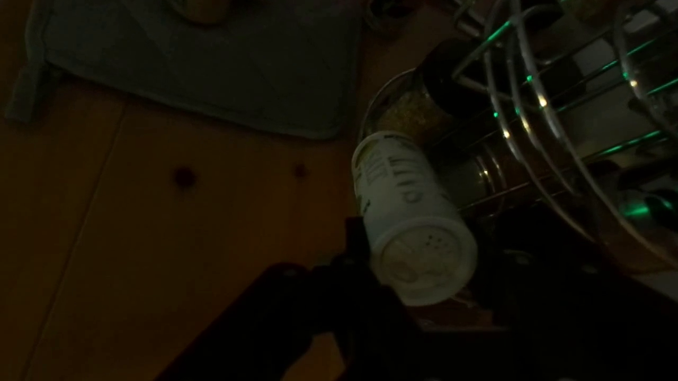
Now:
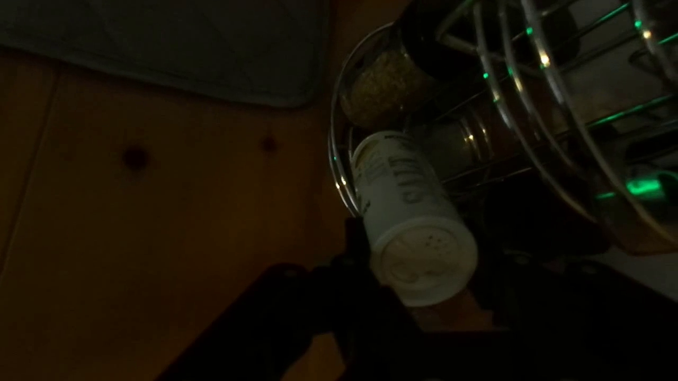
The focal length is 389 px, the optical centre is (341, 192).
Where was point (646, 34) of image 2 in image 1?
[632, 83]
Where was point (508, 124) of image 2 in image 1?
[517, 156]
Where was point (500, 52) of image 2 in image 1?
[507, 93]
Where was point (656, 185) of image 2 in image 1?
[644, 208]
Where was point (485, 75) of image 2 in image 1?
[495, 114]
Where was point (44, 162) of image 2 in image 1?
[109, 178]
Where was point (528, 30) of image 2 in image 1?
[528, 78]
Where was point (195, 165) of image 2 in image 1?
[235, 187]
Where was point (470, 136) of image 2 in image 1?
[485, 171]
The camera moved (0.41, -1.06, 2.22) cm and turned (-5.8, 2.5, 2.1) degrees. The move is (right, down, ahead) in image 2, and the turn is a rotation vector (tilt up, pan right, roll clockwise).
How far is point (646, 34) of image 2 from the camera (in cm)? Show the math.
In image 1: (632, 83)
Lens distortion: small
Without the rotation = (632, 83) rotated by (5.8, -2.5, -2.1) degrees = (611, 33)
Disparity in x = 611 - 646 = -35 px
Pixels from centre = 611 - 341 = 270 px
Depth = (focal length * move right - pixels from centre * move ahead) / disparity = (389 * 0.41 - 270 * 2.22) / (-35) = (159.49 - 599.4) / (-35) = -439.91 / (-35) = 12.6 cm
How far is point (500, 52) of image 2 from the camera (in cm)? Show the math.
In image 1: (507, 93)
Lens distortion: small
Without the rotation = (507, 93) rotated by (5.8, -2.5, -2.1) degrees = (488, 46)
Disparity in x = 488 - 500 = -12 px
Pixels from centre = 488 - 341 = 147 px
Depth = (focal length * move right - pixels from centre * move ahead) / disparity = (389 * 0.41 - 147 * 2.22) / (-12) = (159.49 - 326.34) / (-12) = -166.85 / (-12) = 13.9 cm
